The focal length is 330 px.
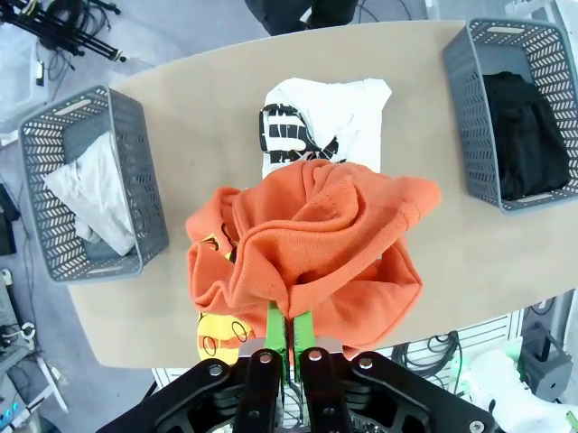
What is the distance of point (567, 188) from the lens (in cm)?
43.1

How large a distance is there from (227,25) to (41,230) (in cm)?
123.8

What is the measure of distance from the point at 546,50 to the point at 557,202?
0.286 metres

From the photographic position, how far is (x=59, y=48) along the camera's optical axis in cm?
134.3

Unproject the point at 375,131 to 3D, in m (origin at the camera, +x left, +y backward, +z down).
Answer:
(-0.130, -0.469, -0.130)

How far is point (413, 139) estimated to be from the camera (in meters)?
0.517

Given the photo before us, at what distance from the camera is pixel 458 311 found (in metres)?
0.568

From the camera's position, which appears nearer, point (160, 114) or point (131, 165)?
point (131, 165)

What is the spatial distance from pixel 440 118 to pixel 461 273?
290 millimetres

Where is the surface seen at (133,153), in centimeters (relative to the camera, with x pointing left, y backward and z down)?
(24.9, -47.6, -10.2)

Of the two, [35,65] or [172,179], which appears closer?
[172,179]

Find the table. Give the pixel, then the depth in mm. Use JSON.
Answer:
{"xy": [199, 117], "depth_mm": 530}

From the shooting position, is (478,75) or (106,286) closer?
(478,75)

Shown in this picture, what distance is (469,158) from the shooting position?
1.611ft

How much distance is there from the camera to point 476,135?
1.452 feet

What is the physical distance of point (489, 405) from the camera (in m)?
0.604

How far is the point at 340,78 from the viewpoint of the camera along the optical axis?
19.91 inches

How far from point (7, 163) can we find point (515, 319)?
2582mm
